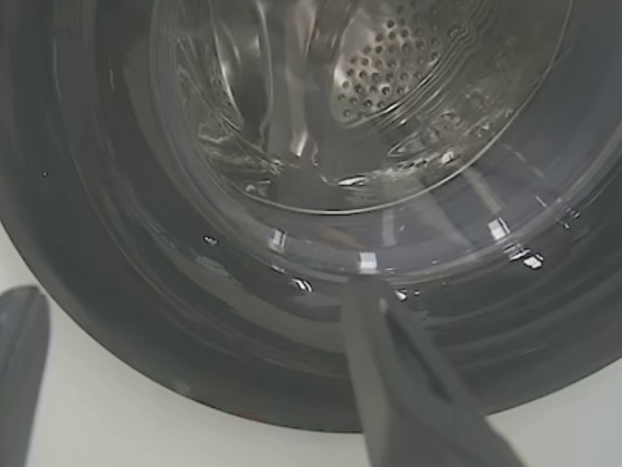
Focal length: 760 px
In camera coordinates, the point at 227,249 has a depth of 18.4 inches.
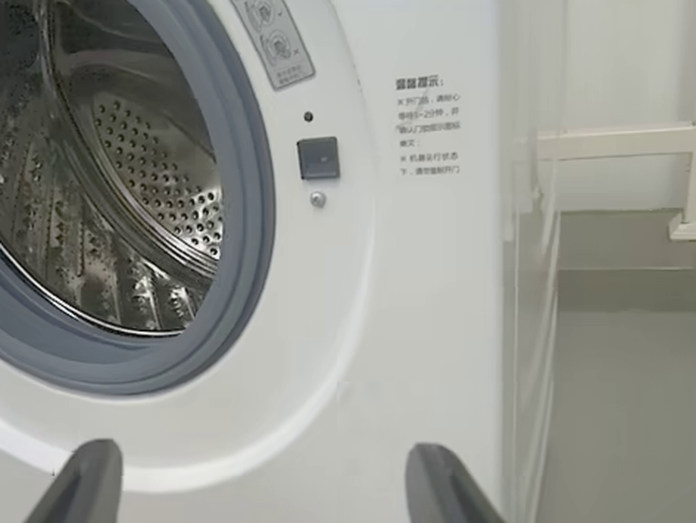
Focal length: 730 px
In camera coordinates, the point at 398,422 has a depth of 17.4 inches.
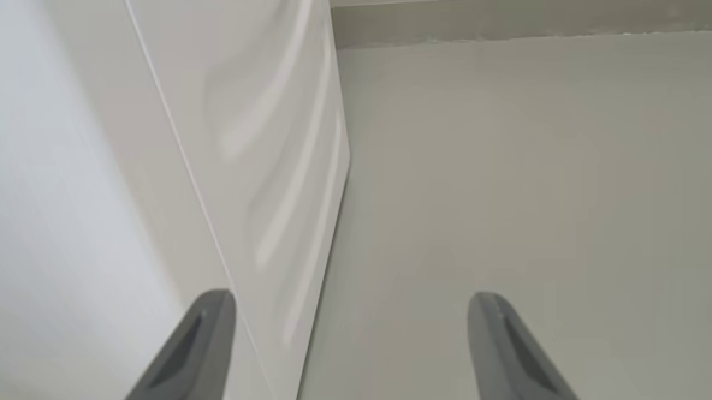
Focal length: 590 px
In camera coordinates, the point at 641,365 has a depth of 19.9 inches.
